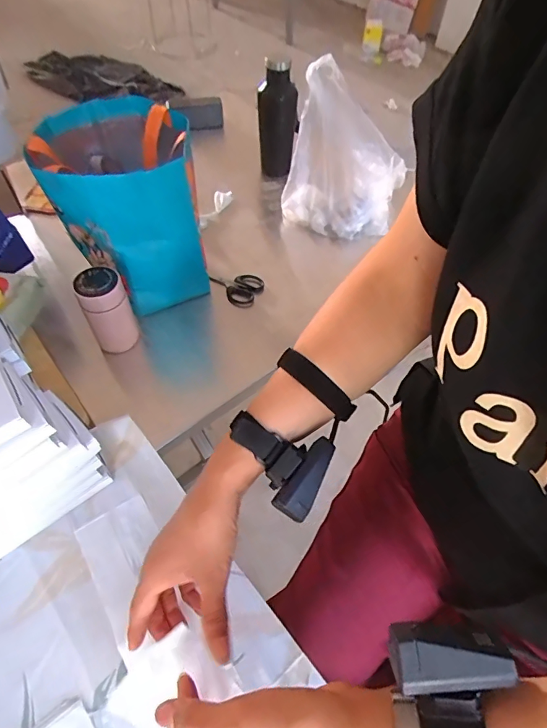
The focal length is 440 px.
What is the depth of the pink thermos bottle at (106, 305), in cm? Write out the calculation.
Endpoints: (90, 267), (126, 352)
True size ≈ 13.4 cm
Size in pixels = sqrt((126 - 90)^2 + (352 - 267)^2) = 92 px
Distance from the camera = focal length * true size / size in pixels = 440 * 13.4 / 92 = 64.1 cm
